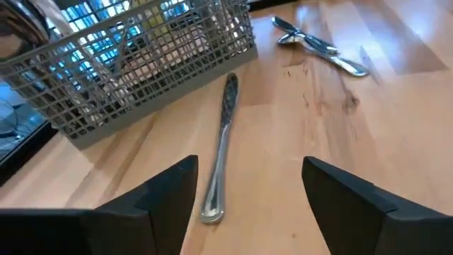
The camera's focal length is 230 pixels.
- Operator question: is the single utensil near (220, 153) on the right of the gripper? Return JSON.
- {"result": false}
- How far forward of the tool tip is the single utensil near (220, 153), along the tool axis? Use centimetres. Return JSON.
- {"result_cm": 12.2}
